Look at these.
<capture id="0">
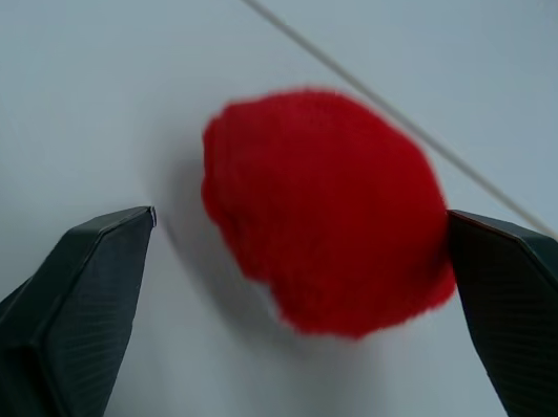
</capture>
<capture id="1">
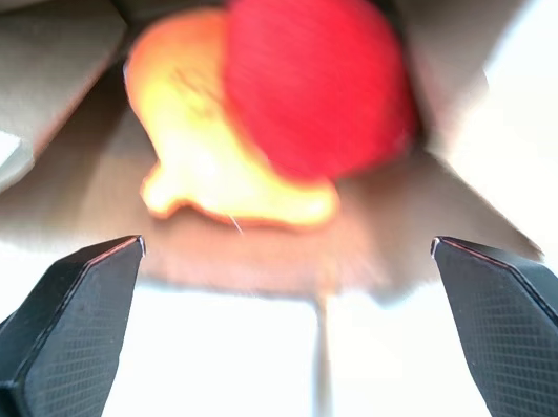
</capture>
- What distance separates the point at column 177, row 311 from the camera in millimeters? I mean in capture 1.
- 164 mm.
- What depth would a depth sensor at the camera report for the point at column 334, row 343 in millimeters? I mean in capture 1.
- 146 mm.
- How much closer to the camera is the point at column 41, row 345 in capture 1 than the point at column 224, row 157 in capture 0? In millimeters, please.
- 33 mm.
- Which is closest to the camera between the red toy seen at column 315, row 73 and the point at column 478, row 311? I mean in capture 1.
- The point at column 478, row 311.
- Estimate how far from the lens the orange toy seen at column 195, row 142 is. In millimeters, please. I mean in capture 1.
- 165 mm.
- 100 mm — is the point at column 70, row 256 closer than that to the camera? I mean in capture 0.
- Yes.
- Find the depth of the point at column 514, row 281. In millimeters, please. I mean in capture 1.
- 73 mm.
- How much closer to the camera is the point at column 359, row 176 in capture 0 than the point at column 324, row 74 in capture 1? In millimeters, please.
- 59 mm.
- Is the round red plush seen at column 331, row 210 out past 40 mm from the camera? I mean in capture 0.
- Yes.
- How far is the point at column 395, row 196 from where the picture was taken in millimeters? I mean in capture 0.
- 89 mm.
